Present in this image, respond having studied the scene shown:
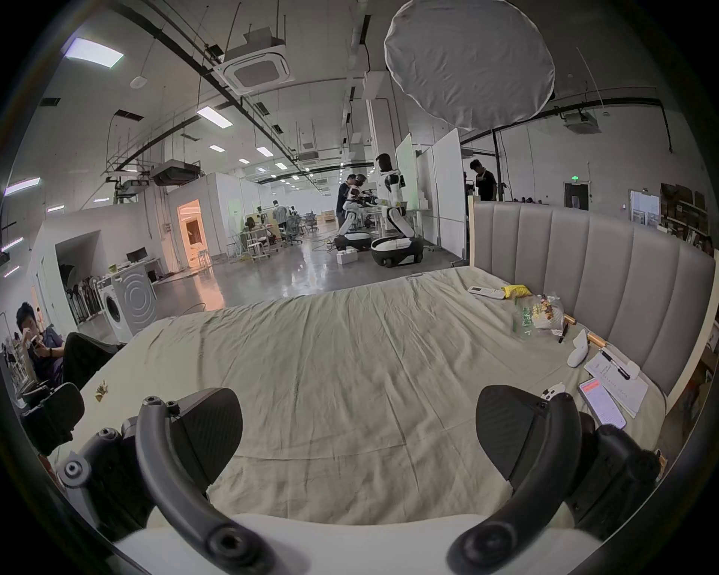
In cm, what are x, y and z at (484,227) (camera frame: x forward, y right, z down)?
(90.2, 60.8, -29.4)

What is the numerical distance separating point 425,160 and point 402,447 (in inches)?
160.26

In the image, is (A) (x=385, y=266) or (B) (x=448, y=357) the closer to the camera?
(B) (x=448, y=357)

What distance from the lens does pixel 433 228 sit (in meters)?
3.646

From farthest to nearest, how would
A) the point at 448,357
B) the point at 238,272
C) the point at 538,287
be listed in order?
1. the point at 238,272
2. the point at 538,287
3. the point at 448,357

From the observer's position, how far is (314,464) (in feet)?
0.886

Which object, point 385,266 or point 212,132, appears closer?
point 385,266

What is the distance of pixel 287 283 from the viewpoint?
9.921 ft

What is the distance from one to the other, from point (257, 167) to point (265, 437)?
8281mm

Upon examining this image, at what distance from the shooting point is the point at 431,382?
42.1 cm

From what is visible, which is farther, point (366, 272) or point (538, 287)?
point (366, 272)

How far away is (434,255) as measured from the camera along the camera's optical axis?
3.200 m

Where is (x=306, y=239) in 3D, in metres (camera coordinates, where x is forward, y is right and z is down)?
(6.449, -1.667, -1.514)

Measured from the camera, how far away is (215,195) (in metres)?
5.475

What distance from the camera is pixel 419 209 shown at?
3.485m

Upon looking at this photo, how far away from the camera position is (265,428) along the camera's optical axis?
0.340 meters

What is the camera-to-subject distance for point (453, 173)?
2396mm

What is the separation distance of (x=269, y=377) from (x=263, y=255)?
5044 millimetres

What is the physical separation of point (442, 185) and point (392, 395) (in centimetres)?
328.2

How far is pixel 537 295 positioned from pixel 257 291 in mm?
3204

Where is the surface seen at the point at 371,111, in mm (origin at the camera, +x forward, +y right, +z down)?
(4703, 337, -5043)

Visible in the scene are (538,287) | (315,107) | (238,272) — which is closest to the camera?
(538,287)

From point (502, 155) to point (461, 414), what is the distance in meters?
8.016
